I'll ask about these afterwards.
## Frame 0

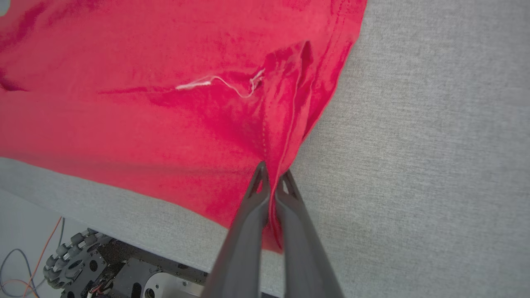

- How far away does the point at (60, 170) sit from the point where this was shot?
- 7.9 in
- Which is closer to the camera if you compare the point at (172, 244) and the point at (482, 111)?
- The point at (482, 111)
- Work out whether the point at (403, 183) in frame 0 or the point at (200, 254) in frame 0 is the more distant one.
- The point at (200, 254) in frame 0
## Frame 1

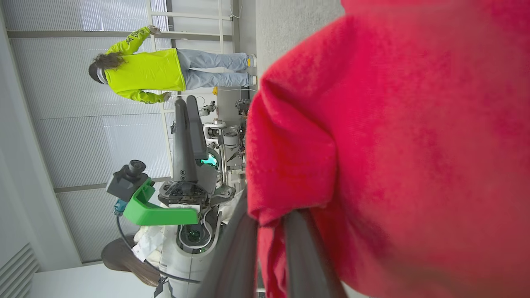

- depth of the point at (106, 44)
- 94.6 in
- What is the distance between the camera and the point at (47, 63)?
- 89.3 in
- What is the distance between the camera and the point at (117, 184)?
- 9.8 in
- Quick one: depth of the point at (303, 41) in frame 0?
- 5.5 in
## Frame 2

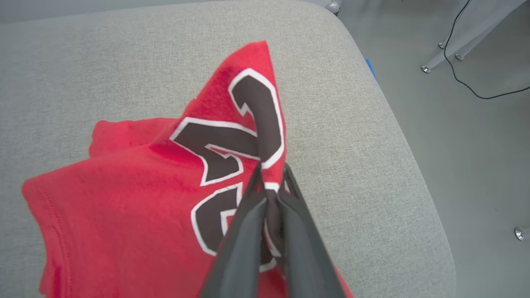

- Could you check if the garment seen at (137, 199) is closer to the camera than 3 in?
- No
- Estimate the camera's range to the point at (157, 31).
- 10.7 in
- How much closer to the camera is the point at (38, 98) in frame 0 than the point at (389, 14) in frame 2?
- 40.1 in
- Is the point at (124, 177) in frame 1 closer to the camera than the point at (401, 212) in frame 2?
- No
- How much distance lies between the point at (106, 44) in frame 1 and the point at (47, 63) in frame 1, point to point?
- 28.0 in
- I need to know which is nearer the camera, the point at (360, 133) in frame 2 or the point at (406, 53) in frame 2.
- The point at (360, 133) in frame 2
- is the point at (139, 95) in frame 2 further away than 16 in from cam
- No
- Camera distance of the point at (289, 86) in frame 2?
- 10.0 in
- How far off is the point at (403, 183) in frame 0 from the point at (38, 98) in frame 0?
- 13.5 in
